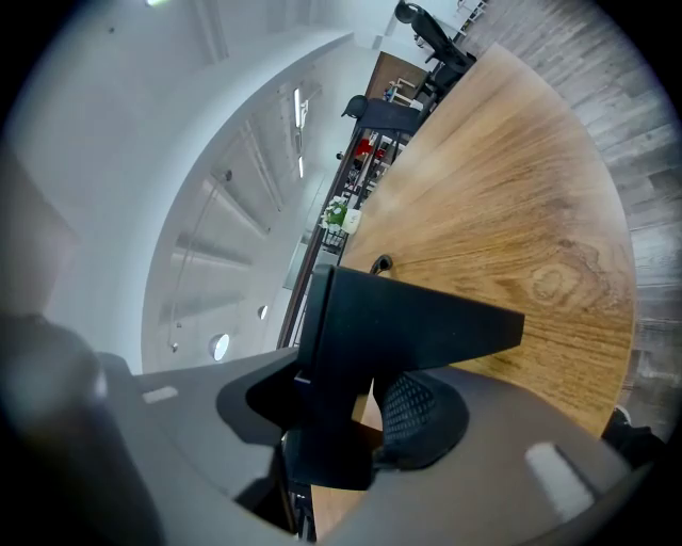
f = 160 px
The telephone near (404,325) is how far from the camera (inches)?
2.8 in
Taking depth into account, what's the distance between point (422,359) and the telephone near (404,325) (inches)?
0.8 in
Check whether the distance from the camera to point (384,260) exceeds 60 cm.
No
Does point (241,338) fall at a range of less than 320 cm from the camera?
No
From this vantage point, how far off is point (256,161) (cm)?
352.5 cm
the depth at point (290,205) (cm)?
567.6 cm
